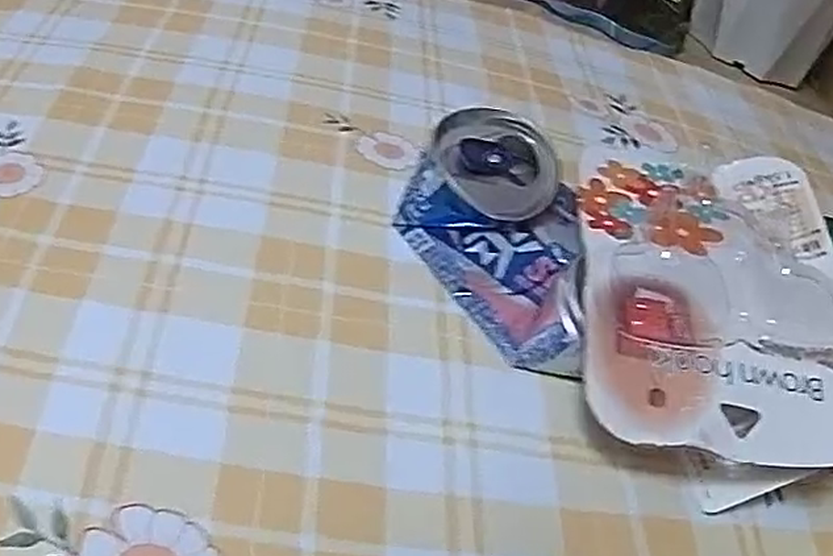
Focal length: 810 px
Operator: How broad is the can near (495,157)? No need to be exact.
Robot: 5 centimetres
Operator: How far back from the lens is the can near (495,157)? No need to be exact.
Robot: 32 centimetres
